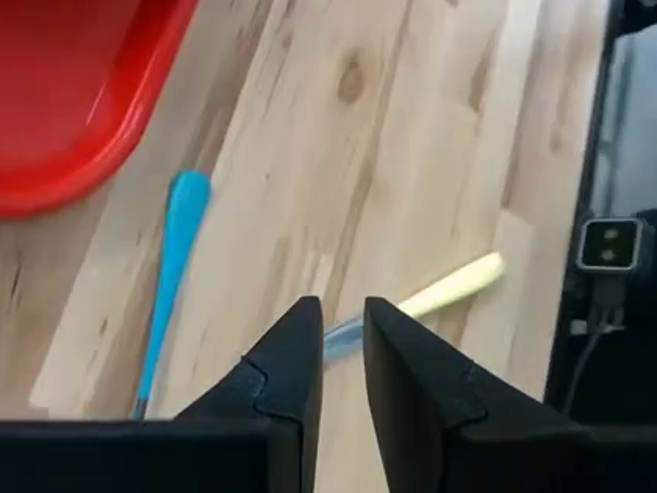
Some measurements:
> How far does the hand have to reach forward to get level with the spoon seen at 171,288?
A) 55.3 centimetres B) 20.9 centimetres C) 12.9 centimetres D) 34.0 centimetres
C) 12.9 centimetres
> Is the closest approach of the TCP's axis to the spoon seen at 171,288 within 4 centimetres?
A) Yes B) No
B) No
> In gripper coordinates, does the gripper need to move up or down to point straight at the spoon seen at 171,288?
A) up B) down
B) down
